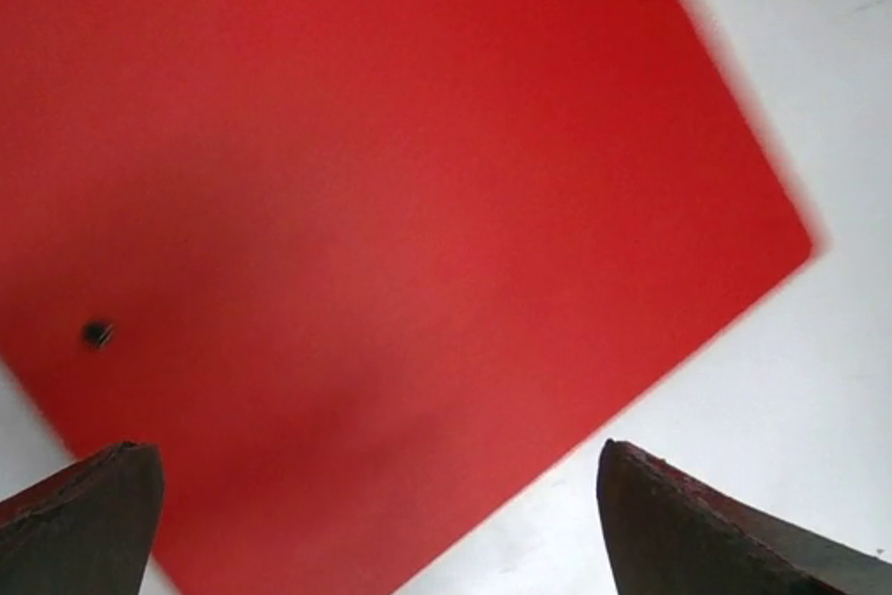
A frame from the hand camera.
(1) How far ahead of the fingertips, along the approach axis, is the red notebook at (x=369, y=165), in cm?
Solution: Around 10.4 centimetres.
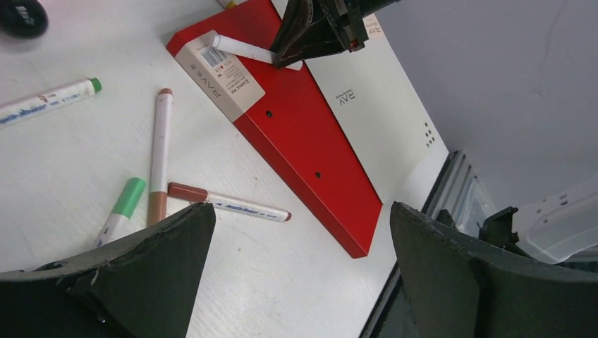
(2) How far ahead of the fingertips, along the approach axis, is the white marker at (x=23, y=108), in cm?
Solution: Around 7.5 centimetres.
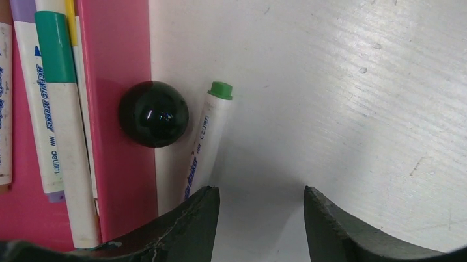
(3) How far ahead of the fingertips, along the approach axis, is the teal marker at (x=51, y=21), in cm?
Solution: Around 4.5 centimetres.
